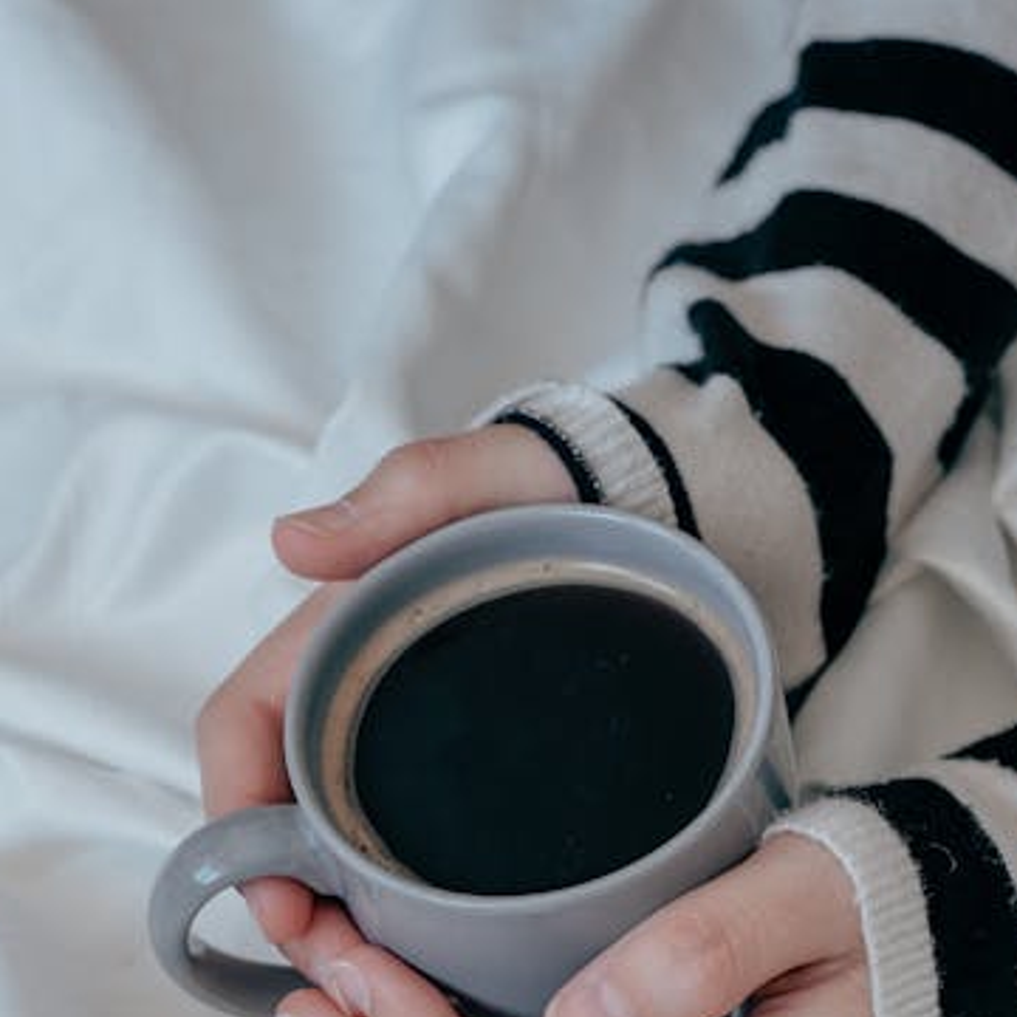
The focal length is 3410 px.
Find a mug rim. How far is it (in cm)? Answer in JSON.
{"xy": [507, 529], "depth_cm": 59.7}
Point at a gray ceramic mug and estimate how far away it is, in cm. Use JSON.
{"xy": [427, 913], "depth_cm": 56.1}
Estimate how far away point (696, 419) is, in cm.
67.4
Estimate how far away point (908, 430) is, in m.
0.696
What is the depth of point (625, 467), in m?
0.663
